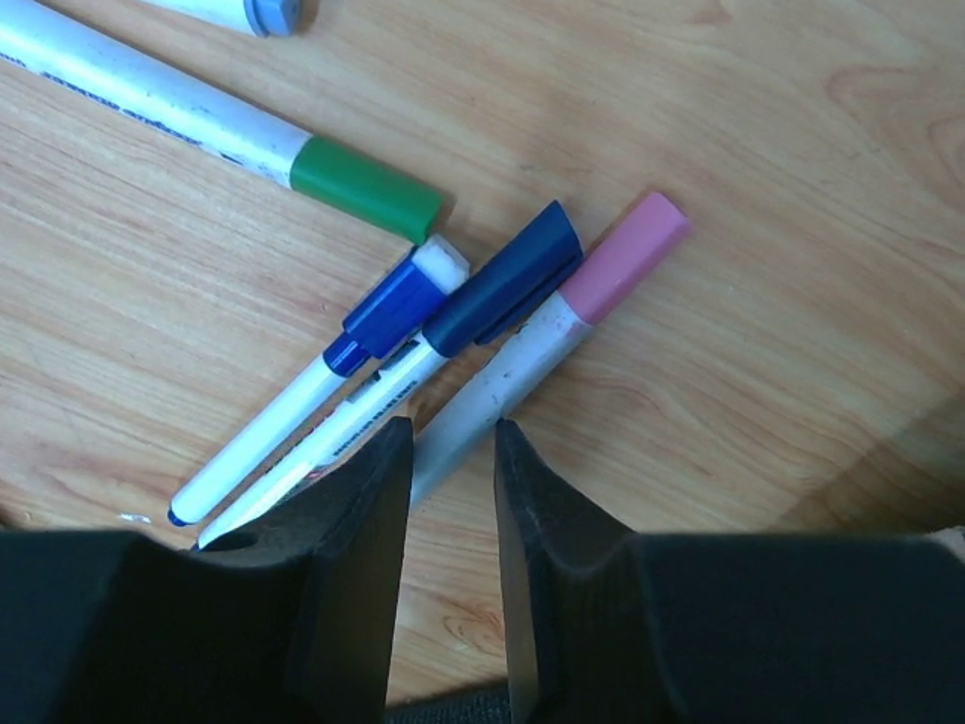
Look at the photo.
the marker at pixel (41, 41) distance from viewpoint (centimetres):
11.2
the pink pen cap at pixel (655, 227) physical width (centimetres):
1.1
the pink pen cap at pixel (655, 227) distance from viewpoint (centimetres):
12.3
true length of the pink pen cap at pixel (655, 227) (centimetres):
3.0
